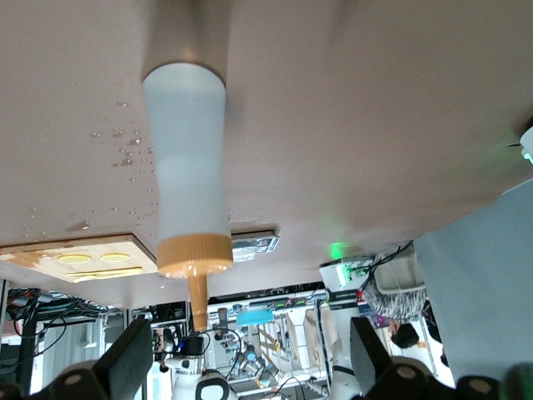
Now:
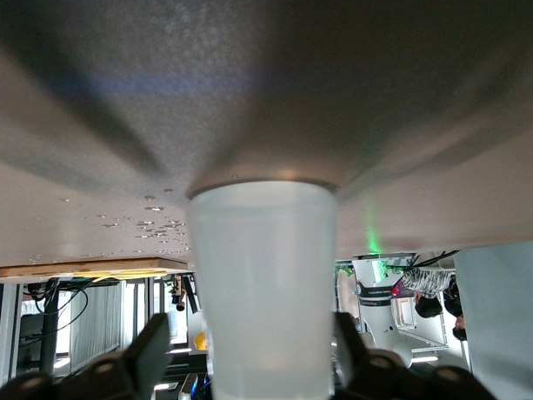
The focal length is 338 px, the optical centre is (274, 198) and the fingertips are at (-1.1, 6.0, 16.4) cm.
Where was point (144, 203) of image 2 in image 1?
[115, 93]
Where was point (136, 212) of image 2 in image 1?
[110, 110]
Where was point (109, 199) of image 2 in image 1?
[86, 80]
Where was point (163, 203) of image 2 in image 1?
[127, 95]
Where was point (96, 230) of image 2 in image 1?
[80, 150]
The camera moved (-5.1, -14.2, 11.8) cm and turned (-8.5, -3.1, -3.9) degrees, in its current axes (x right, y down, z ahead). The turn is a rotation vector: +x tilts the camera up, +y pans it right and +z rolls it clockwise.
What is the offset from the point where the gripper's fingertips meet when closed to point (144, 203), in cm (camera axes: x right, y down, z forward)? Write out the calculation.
Match in image 1: (115, 93)
Lens distortion: small
With the camera's turn undone = (115, 93) rotated by (8.5, 3.1, 3.9) degrees = (137, 28)
Parallax in y = 28 - 203 = -175 px
Pixels from centre = 28 - 198 = -170 px
Depth = (focal length × move down - pixels from centre × move ahead) / parallax = (338 × (-14.2) - (-170) × 11.8) / (-175) = (-4799.6 - (-2006)) / (-175) = -2793.6 / (-175) = 16.0 cm
Right of the camera = (x - centre x) × depth / focal length = (144 - 274) × 16.0 / 338 = -6.2 cm
Down from the camera = (y - centre y) × depth / focal length = (203 - 198) × 16.0 / 338 = 0.2 cm
Offset = (right, down, depth) - fingertips = (-6.2, 0.2, 16.0) - (-1.1, 6.0, 16.4) = (-5.1, -5.8, -0.4) cm
Would closing now pinch that exact spot? no
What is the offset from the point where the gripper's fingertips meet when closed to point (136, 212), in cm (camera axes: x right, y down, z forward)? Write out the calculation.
Match in image 1: (110, 110)
Lens distortion: small
With the camera's turn undone = (110, 110) rotated by (8.5, 3.1, 3.9) degrees = (132, 46)
Parallax in y = 46 - 212 = -166 px
Pixels from centre = 46 - 198 = -152 px
Depth = (focal length × move down - pixels from centre × move ahead) / parallax = (338 × (-14.2) - (-152) × 11.8) / (-166) = (-4799.6 - (-1793.6)) / (-166) = -3006 / (-166) = 18.1 cm
Right of the camera = (x - centre x) × depth / focal length = (136 - 274) × 18.1 / 338 = -7.4 cm
Down from the camera = (y - centre y) × depth / focal length = (212 - 198) × 18.1 / 338 = 0.7 cm
Offset = (right, down, depth) - fingertips = (-7.4, 0.7, 18.1) - (-1.1, 6.0, 16.4) = (-6.3, -5.3, 1.7) cm
Would closing now pinch that exact spot? no
